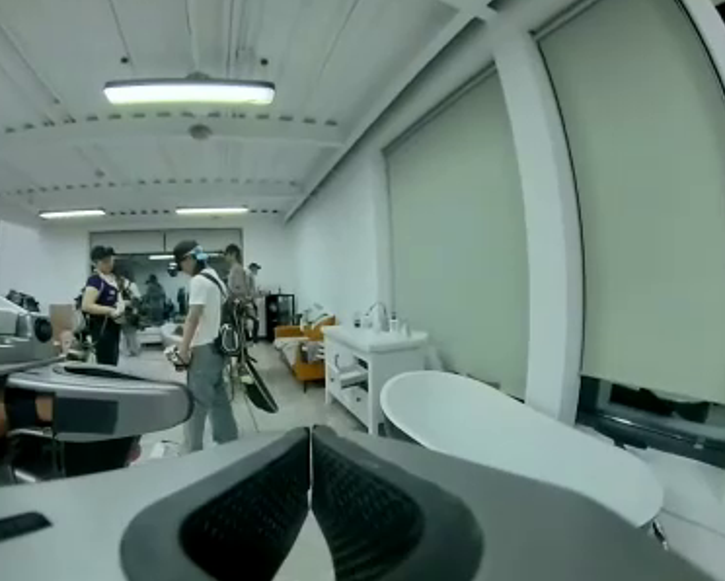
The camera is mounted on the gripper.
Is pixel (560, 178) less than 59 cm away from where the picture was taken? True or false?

False

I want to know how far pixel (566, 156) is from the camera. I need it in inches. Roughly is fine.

51 in

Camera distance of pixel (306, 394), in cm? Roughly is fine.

306 cm

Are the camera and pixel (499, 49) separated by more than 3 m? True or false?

False

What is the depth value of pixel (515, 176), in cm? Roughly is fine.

164 cm

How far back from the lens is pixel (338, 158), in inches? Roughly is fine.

127 in

